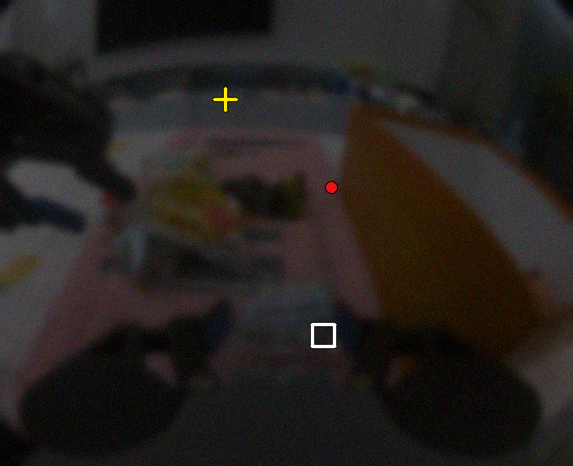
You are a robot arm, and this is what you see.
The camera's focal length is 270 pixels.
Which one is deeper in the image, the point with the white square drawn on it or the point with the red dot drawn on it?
the point with the red dot drawn on it

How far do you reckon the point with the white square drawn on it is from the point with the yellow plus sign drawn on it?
59.1in

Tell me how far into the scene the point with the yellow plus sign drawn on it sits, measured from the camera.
51.9in

